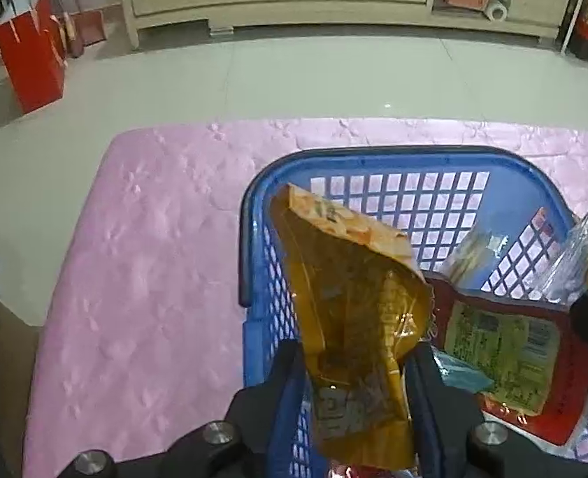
Q: How much further from the lens than the spot at pixel x=510, y=141 is the spot at pixel x=68, y=126 in centimeters? Digits only.
A: 75.1
Q: I need to know which of the spot at pixel x=326, y=84 and the spot at pixel x=226, y=140 is farther from the camera.
A: spot at pixel x=326, y=84
Q: Estimate depth: the spot at pixel x=127, y=281. In centimeters, please. Digits only.
A: 32.7
Q: whats closer to the camera the spot at pixel x=119, y=295 or the spot at pixel x=256, y=0
A: spot at pixel x=119, y=295
Q: Estimate the real-world distance between the spot at pixel x=68, y=126 and the spot at pixel x=326, y=84. In centimeters, please. Digits only.
A: 80.2
